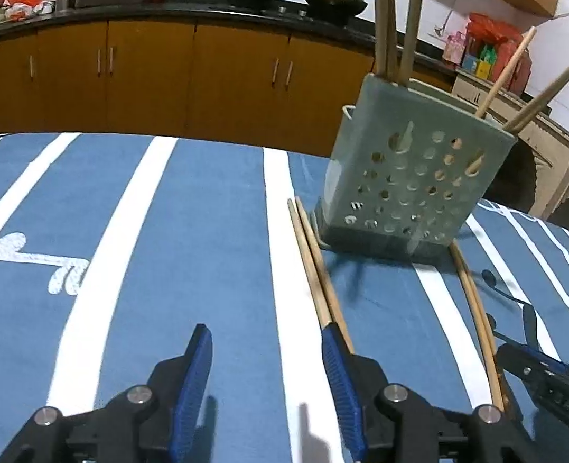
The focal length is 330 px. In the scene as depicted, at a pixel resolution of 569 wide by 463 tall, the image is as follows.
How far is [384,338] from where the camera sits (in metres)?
0.21

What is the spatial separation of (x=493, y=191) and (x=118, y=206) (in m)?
1.39

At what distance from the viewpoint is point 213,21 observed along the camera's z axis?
109.3 cm

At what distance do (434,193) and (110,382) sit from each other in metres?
0.26

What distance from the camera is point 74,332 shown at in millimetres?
158

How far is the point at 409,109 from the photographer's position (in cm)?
19.1

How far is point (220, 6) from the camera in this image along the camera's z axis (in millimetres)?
1274

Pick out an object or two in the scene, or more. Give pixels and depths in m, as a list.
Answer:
- cloth-covered table (5, 237): 0.194 m
- pale green perforated holder (411, 182): 0.236 m

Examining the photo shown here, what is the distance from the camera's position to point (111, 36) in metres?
1.05

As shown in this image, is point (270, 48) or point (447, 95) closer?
point (447, 95)

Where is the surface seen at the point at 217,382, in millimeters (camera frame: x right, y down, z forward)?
(-36, 83, 161)

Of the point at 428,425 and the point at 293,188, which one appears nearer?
the point at 428,425

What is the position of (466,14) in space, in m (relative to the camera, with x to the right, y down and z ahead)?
(1.220, -1.458, 1.535)

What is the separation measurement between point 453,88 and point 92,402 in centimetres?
166.5

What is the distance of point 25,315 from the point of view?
15.4 cm

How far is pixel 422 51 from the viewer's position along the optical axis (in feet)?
5.62

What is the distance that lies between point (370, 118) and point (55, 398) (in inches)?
9.94

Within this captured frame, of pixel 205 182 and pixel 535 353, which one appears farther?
pixel 205 182
